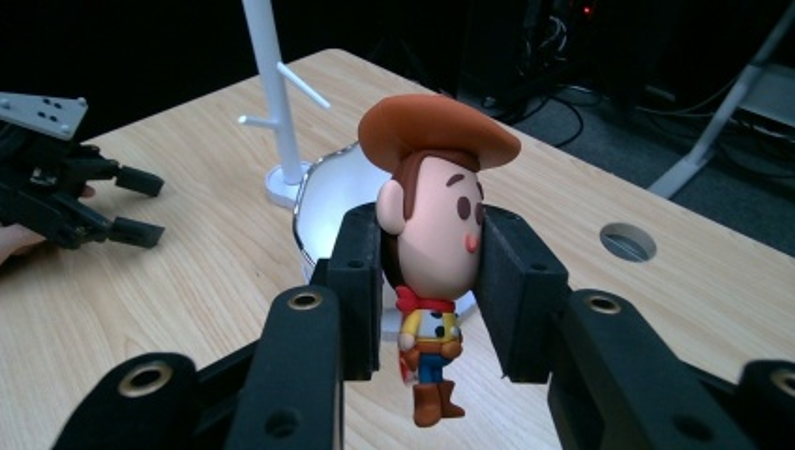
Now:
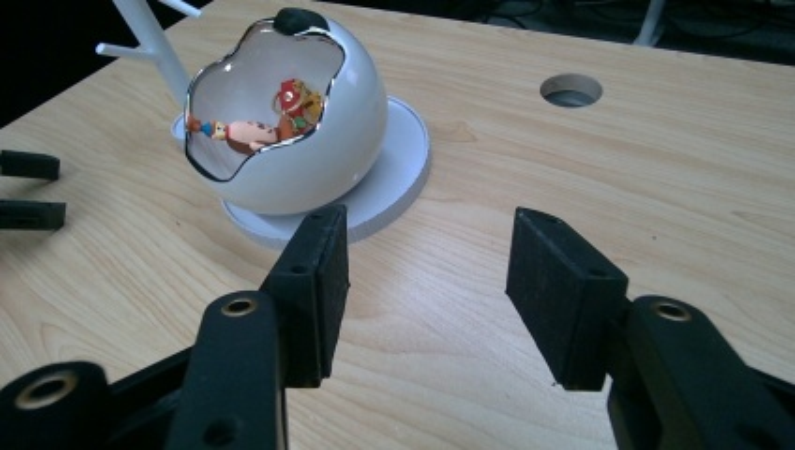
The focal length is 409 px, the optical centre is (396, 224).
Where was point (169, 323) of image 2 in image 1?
hidden
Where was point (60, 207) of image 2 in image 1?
[160, 231]
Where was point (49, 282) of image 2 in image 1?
[137, 298]
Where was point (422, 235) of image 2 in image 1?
[474, 351]
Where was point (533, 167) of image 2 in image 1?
hidden
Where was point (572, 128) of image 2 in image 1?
[623, 281]
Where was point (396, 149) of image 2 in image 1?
hidden
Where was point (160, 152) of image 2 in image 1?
[250, 196]
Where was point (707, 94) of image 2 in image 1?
[752, 282]
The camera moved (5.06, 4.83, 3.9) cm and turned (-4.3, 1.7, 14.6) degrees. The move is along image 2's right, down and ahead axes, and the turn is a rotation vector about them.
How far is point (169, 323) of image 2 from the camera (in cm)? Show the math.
Match in image 1: hidden, so can't triangulate
Estimated depth ~ 26.3 cm
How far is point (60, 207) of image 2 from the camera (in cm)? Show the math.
Match in image 1: (160, 231)
Lens distortion: small
With the camera's turn undone = (160, 231) rotated by (4.3, -1.7, -14.6) degrees = (150, 262)
Shift in x = 150 - 60 = 90 px
Pixels from centre = 150 - 396 = -246 px
Depth = (focal length * move right - pixels from centre * move ahead) / shift = (409 * 5.06 - (-246) * 3.9) / 90 = (2069.54 - (-959.4)) / 90 = 3028.94 / 90 = 33.7 cm
